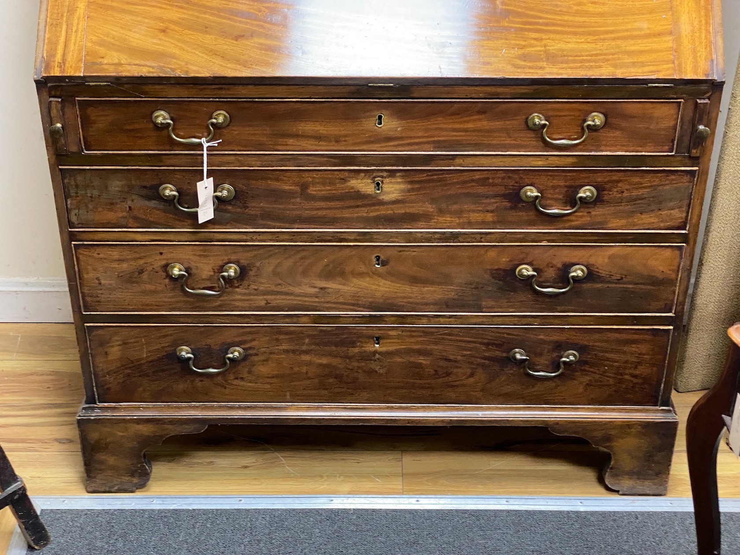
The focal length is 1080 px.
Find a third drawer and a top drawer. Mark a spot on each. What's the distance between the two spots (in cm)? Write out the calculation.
Third drawer: at (379, 277), depth ≈ 173.8 cm
Top drawer: at (383, 125), depth ≈ 163.8 cm
Gap across the image ≈ 23.1 cm
Depth gap = 173.8 − 163.8 = 10.0 cm
Distance = √(gap across the image² + depth gap²) = √(23.1² + 10.0²) = 25.2 cm
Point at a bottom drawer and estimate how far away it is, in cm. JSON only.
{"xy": [376, 365], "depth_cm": 180.4}
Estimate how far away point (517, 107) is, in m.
1.624
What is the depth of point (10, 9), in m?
2.107
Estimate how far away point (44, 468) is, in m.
1.921
